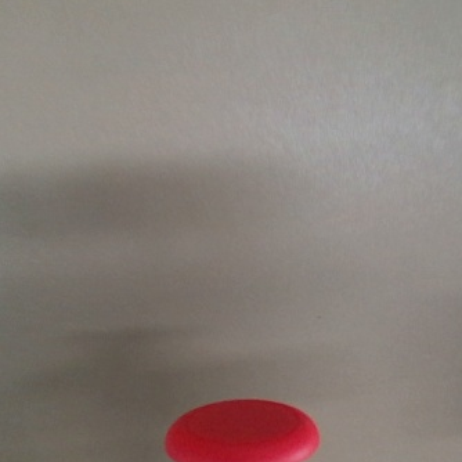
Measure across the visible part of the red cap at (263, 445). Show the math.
True span ≈ 3.7 cm
Endpoints: (166, 445), (317, 445)
Apparent span = 317 - 166 = 151 px
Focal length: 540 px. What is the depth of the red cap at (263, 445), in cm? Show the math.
Distance = focal length * true span / apparent span = 540 * 3.7 / 151 = 13.2 cm
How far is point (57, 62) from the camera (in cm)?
23.3
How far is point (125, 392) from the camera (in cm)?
27.6
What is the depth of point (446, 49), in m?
0.24
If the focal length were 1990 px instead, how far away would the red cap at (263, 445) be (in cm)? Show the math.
Distance = focal length * true span / apparent span = 1990 * 3.7 / 151 = 48.8 cm
